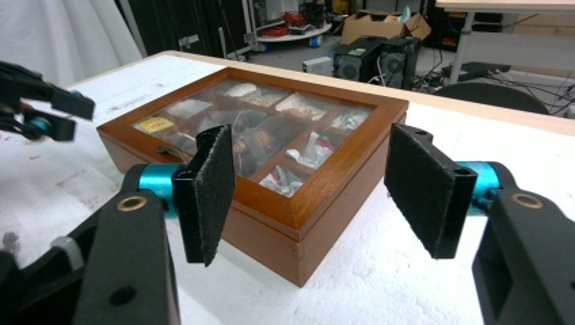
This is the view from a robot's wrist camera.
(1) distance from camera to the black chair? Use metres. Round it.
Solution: 0.90 m
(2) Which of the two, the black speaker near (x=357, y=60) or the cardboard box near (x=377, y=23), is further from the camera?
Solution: the cardboard box
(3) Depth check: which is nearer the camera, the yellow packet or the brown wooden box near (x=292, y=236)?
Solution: the brown wooden box
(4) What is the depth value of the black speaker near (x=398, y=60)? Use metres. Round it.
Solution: 1.58 m
